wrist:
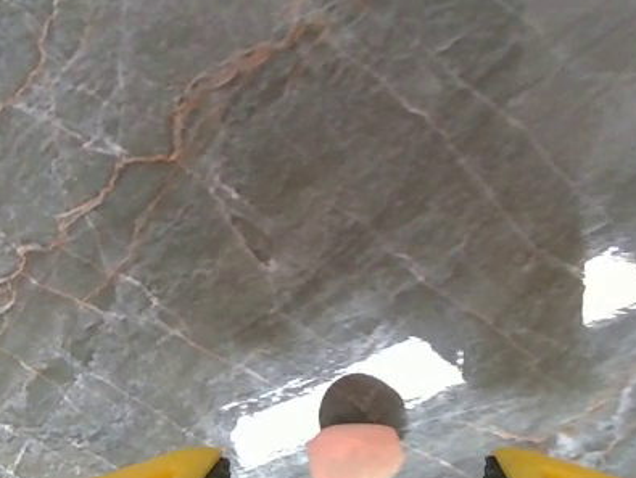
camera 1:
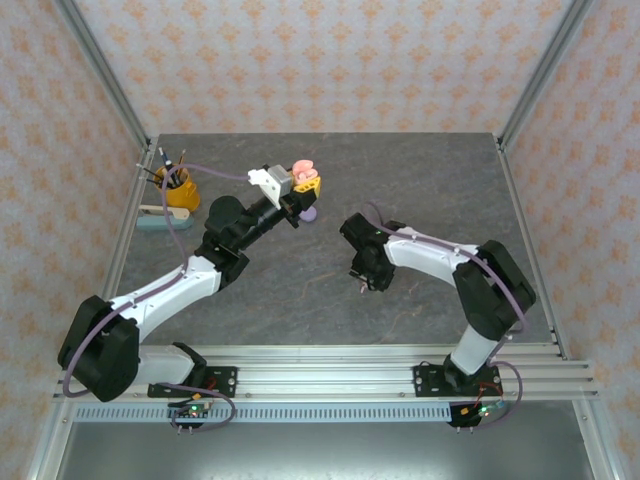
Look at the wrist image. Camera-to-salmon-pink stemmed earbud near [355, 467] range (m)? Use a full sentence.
Relative to the camera, the salmon-pink stemmed earbud near [355, 467] sits at a depth of 0.11 meters.
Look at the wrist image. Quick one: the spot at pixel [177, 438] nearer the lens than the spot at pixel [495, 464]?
nope
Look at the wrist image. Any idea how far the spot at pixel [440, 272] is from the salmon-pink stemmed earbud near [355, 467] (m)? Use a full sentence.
The straight-line distance between the spot at pixel [440, 272] and the salmon-pink stemmed earbud near [355, 467] is 0.04 meters.
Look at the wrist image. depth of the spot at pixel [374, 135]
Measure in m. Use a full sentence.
The spot at pixel [374, 135] sits 0.09 meters from the camera.
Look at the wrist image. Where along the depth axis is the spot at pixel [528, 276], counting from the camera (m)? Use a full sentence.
The estimated depth of the spot at pixel [528, 276] from the camera is 0.10 meters.
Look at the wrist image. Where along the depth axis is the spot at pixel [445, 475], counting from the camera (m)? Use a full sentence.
From the look of it, the spot at pixel [445, 475] is 0.11 meters from the camera.
